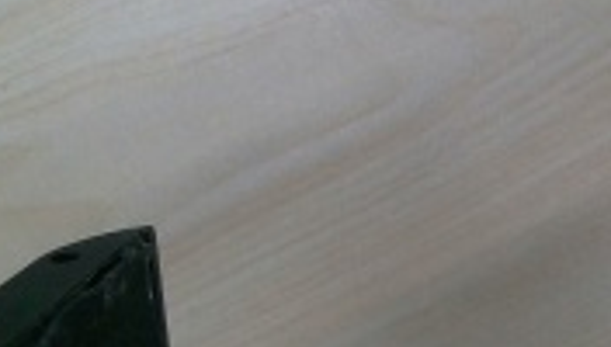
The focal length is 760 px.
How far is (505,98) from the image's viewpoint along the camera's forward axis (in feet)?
0.551

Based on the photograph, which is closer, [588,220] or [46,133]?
[588,220]

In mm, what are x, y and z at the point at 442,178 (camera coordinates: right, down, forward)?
(31, 1, 169)

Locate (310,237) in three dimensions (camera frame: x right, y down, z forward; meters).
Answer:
(0.002, 0.015, 0.175)

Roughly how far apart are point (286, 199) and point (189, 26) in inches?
1.85

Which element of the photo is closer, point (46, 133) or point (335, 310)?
point (335, 310)

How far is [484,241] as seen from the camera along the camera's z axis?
16.6 cm

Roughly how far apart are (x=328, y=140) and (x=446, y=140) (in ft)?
0.089

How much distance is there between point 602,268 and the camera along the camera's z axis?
0.521 feet

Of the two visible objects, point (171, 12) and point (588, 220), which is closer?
point (588, 220)

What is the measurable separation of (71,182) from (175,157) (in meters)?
0.025

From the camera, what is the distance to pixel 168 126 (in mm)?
186

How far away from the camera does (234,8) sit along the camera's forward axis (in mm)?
185

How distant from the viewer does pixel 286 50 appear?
181mm

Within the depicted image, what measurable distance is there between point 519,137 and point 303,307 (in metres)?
0.062

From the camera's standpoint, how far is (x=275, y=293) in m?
0.176

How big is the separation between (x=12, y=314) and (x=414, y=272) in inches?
4.12

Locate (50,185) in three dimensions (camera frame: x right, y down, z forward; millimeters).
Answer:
(-58, 3, 191)

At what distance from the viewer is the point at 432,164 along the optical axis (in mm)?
170

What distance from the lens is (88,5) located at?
19.4 cm

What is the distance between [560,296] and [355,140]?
0.192ft
